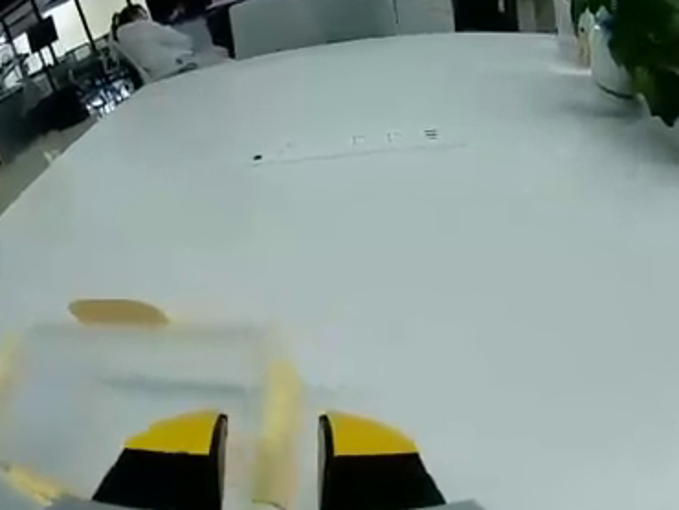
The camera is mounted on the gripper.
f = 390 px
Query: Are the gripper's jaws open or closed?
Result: The gripper's jaws are open, with a gap between them.
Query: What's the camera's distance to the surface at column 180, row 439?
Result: 86 millimetres.
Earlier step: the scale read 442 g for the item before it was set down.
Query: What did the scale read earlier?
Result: 442 g
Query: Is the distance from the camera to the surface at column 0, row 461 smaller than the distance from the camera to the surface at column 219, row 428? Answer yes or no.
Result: No.
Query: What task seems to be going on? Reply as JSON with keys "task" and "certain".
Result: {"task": "handling a clear item with yellow edges on a table", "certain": false}
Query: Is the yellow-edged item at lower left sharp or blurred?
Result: Blurred
